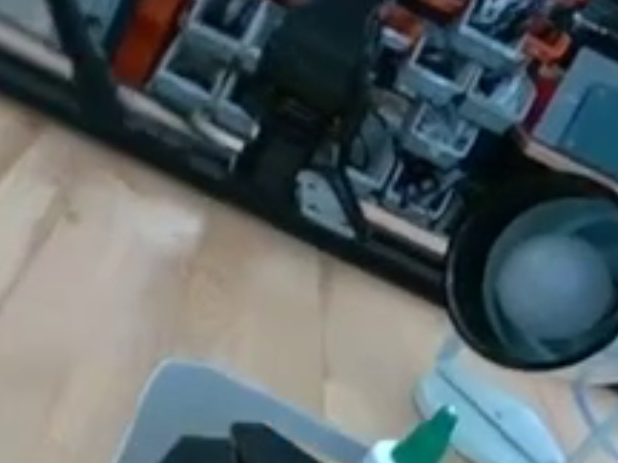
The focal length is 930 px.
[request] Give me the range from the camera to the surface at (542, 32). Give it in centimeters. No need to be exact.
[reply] About 230 centimeters.
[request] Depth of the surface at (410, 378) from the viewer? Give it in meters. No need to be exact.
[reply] Depth: 0.63 meters.
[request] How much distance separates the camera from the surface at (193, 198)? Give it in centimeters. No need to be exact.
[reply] Close to 72 centimeters.
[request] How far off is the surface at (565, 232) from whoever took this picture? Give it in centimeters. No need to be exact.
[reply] Looks like 55 centimeters.
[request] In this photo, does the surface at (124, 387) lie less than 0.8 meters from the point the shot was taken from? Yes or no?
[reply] Yes.
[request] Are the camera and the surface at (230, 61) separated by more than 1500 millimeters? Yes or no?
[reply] Yes.
